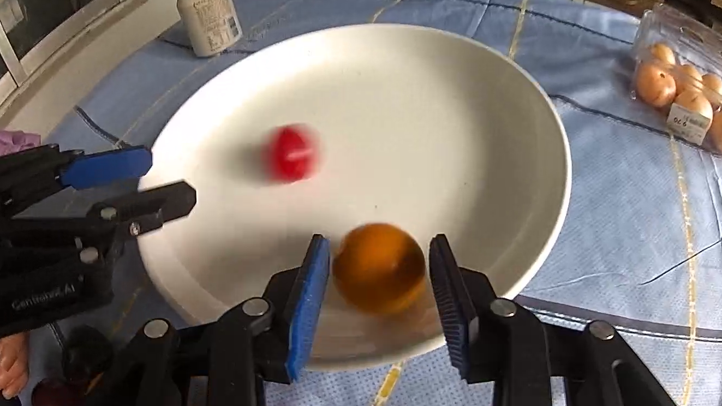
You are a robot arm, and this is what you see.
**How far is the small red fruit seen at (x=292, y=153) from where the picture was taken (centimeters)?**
Depth: 18.2 centimeters.

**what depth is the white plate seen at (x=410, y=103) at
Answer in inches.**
It's 9.4 inches away.

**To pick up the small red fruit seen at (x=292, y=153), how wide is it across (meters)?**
Best guess: 0.029 meters.

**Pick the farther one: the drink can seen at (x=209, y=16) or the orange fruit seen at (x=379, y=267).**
That would be the drink can.

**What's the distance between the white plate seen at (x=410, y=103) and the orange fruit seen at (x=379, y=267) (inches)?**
I'd say 5.8 inches.

